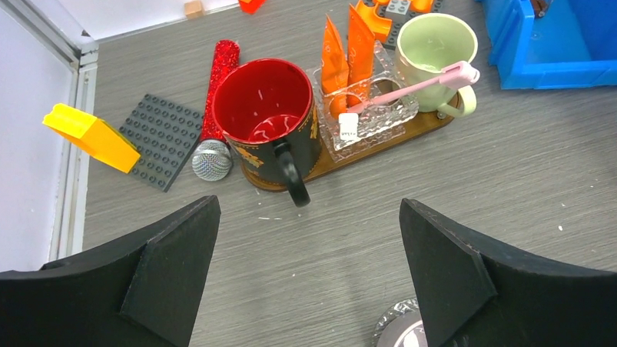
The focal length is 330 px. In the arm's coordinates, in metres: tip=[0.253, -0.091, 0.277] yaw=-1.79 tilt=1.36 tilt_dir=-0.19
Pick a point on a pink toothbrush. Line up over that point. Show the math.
Pink toothbrush: pixel (459, 75)
Spot straight below the gripper: (335, 287)
Gap right in the picture ≈ 0.119 m
Gap up in the picture ≈ 0.143 m
Picture right, in the arm's axes = (cos(yaw), sin(yaw)) = (cos(-1.79), sin(-1.79)) = (-0.217, -0.976)
Picture up, in the arm's axes = (-sin(yaw), cos(yaw)) = (0.976, -0.217)
Move = gap right · picture right + gap up · picture up = 0.119 · (-0.217, -0.976) + 0.143 · (0.976, -0.217) = (0.114, -0.147) m
New position = tip + move = (0.253, -0.091) + (0.114, -0.147) = (0.367, -0.238) m
Distance to move = √(0.114² + (-0.147)²) = 0.186 m
Lined up to begin with (within 0.02 m)? 0.186 ≥ 0.02, so no
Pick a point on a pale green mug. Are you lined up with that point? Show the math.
Pale green mug: pixel (437, 38)
Spot straight below the gripper: (335, 287)
Gap right in the picture ≈ 0.140 m
Gap up in the picture ≈ 0.276 m
Picture right, in the arm's axes = (cos(yaw), sin(yaw)) = (cos(-1.79), sin(-1.79)) = (-0.217, -0.976)
Picture up, in the arm's axes = (-sin(yaw), cos(yaw)) = (0.976, -0.217)
Move = gap right · picture right + gap up · picture up = 0.140 · (-0.217, -0.976) + 0.276 · (0.976, -0.217) = (0.239, -0.197) m
New position = tip + move = (0.253, -0.091) + (0.239, -0.197) = (0.492, -0.288) m
Distance to move = √(0.239² + (-0.197)²) = 0.310 m
Lined up (within 0.02 m)? 0.310 ≥ 0.02, so no
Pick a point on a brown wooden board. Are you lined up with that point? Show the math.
Brown wooden board: pixel (426, 123)
Spot straight below the gripper: (335, 287)
Gap right in the picture ≈ 0.124 m
Gap up in the picture ≈ 0.192 m
Picture right, in the arm's axes = (cos(yaw), sin(yaw)) = (cos(-1.79), sin(-1.79)) = (-0.217, -0.976)
Picture up, in the arm's axes = (-sin(yaw), cos(yaw)) = (0.976, -0.217)
Move = gap right · picture right + gap up · picture up = 0.124 · (-0.217, -0.976) + 0.192 · (0.976, -0.217) = (0.160, -0.163) m
New position = tip + move = (0.253, -0.091) + (0.160, -0.163) = (0.413, -0.254) m
Distance to move = √(0.160² + (-0.163)²) = 0.228 m
Lined up (within 0.02 m)? 0.228 ≥ 0.02, so no
